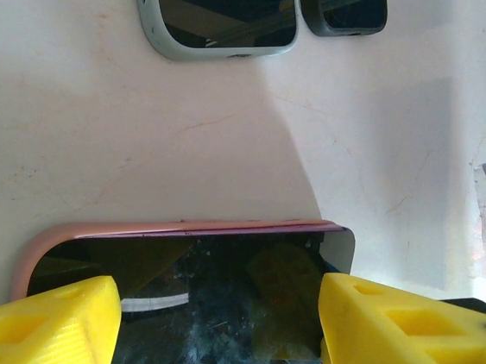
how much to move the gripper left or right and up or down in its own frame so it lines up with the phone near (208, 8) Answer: It's 3 mm to the left and 70 mm up.
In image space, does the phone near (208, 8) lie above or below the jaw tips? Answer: In the photo, the phone near (208, 8) is above the jaw tips.
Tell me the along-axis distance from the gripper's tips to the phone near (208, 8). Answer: About 61 mm along the axis.
